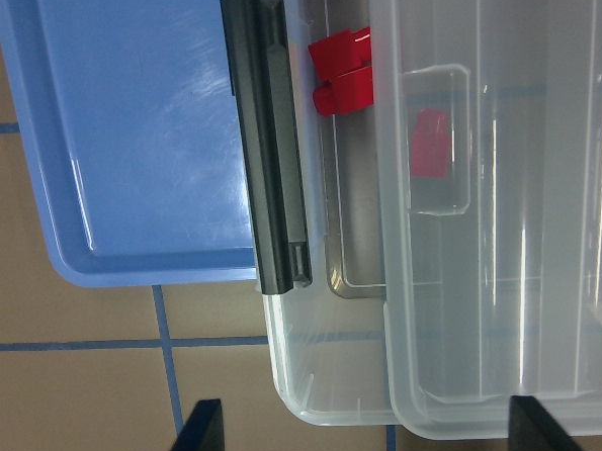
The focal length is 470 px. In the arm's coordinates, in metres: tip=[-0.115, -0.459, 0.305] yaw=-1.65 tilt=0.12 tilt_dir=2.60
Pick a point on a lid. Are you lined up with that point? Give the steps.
Lid: at (124, 100)
Where the gripper would land: (358, 227)
Gap right in the picture ≈ -0.221 m
Gap up in the picture ≈ 0.125 m
Picture right, in the arm's axes = (cos(yaw), sin(yaw)) = (cos(-1.65), sin(-1.65)) = (-0.079, -0.997)
Picture up, in the arm's axes = (-sin(yaw), cos(yaw)) = (0.997, -0.079)
Move = gap right · picture right + gap up · picture up = -0.221 · (-0.079, -0.997) + 0.125 · (0.997, -0.079) = (0.142, 0.210) m
Goal = tip + move = (-0.115, -0.459) + (0.142, 0.210) = (0.027, -0.249) m
Distance to move = √(0.142² + 0.210²) = 0.254 m
Lined up (within 0.02 m)? 0.254 ≥ 0.02, so no
